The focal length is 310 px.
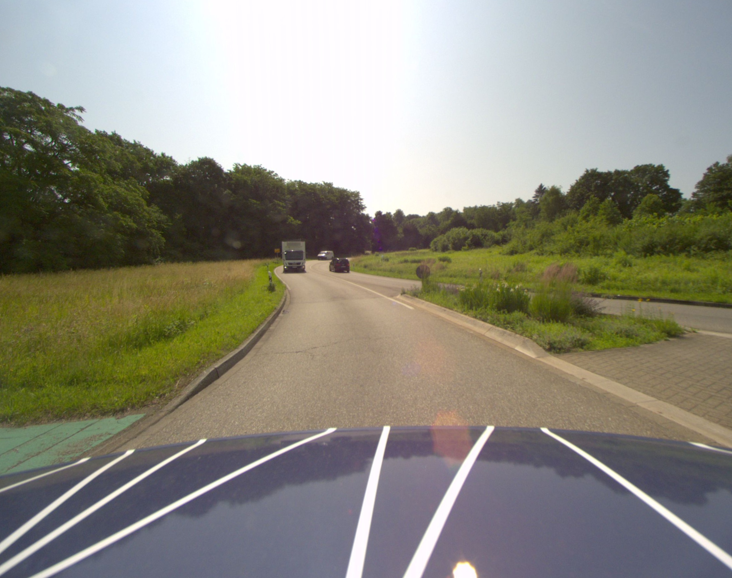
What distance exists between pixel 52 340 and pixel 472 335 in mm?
7452

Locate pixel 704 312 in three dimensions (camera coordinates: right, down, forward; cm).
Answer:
(998, 70, 835)

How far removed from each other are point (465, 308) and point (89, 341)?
785cm

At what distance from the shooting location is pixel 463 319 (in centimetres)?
739

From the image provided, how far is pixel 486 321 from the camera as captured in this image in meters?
6.76

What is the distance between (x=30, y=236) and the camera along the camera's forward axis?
31.5 m

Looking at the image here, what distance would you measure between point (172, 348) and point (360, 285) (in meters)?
14.0

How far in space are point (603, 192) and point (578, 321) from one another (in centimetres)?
8924

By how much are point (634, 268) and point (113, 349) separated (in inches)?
855

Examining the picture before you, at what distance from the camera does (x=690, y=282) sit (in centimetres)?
1103

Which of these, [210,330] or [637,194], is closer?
[210,330]

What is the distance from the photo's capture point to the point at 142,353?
5.89 metres

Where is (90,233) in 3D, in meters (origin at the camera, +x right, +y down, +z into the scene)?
(-28.58, -5.94, 34.03)

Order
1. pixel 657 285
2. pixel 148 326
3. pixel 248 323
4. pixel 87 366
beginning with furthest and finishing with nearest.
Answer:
pixel 657 285, pixel 248 323, pixel 148 326, pixel 87 366

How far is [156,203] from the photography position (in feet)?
191

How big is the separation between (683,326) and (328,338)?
8.21m

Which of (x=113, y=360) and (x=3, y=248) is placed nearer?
(x=113, y=360)

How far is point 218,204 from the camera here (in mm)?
65666

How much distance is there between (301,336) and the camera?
746 cm

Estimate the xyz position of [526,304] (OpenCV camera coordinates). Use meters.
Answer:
(4.03, 0.38, 7.42)

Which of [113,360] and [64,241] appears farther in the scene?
[64,241]

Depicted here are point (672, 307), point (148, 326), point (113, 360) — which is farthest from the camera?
point (672, 307)

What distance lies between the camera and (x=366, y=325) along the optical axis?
27.0 ft
